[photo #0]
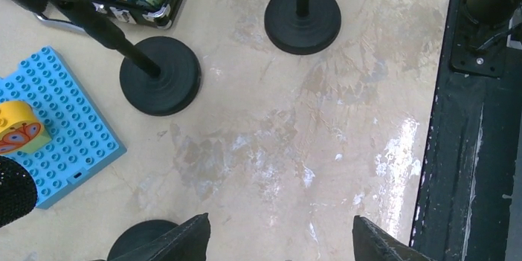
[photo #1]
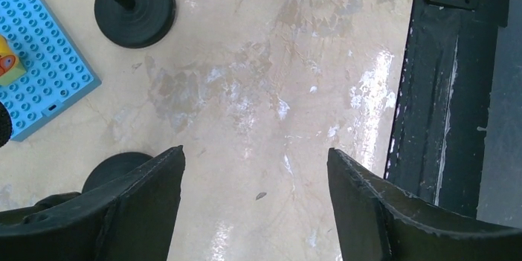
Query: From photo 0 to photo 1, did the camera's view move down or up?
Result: down
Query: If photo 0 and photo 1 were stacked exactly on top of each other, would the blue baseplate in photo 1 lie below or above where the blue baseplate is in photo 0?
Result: above
